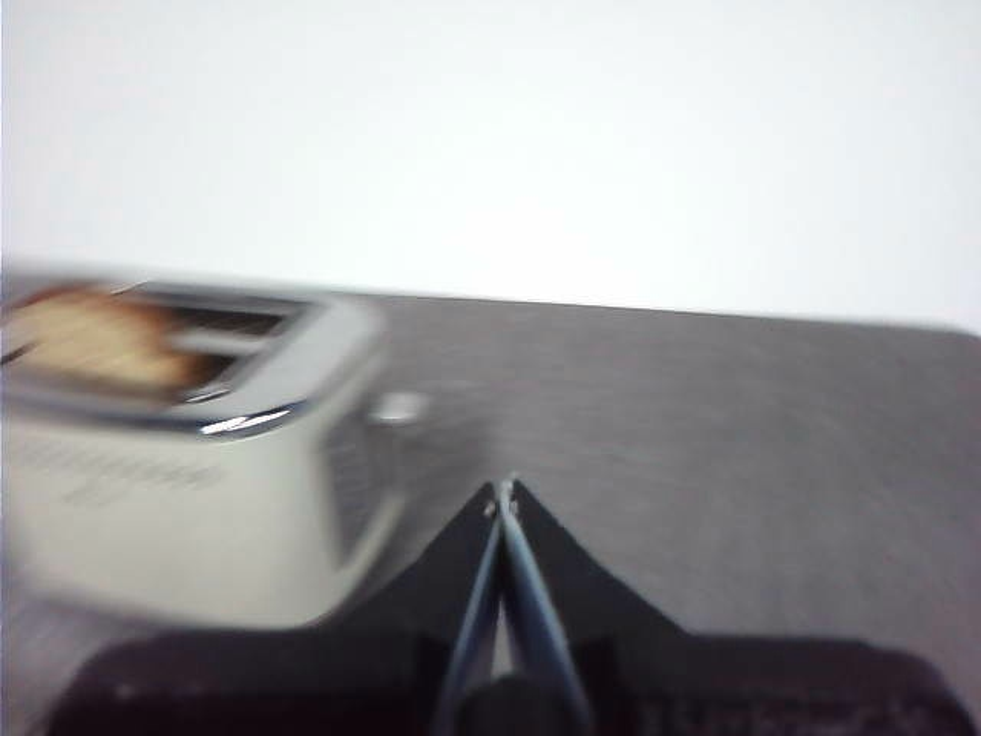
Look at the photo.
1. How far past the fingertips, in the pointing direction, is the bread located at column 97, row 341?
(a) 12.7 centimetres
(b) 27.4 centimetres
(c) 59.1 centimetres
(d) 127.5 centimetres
(b)
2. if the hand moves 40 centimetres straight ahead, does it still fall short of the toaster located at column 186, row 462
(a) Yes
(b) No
(b)
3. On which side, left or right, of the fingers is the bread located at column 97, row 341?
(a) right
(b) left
(b)
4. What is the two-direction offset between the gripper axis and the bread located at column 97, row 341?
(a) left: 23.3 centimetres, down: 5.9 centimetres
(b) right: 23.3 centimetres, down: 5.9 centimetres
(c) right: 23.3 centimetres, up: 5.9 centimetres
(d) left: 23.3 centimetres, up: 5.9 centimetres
(a)
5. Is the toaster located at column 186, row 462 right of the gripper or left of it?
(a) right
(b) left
(b)
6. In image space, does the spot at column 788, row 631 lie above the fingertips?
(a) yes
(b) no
(b)
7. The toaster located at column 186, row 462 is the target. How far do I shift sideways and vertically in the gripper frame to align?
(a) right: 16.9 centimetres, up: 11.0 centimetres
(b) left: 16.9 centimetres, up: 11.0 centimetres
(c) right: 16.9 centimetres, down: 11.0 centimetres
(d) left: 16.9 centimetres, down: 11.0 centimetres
(d)
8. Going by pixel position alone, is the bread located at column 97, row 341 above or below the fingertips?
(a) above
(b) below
(a)
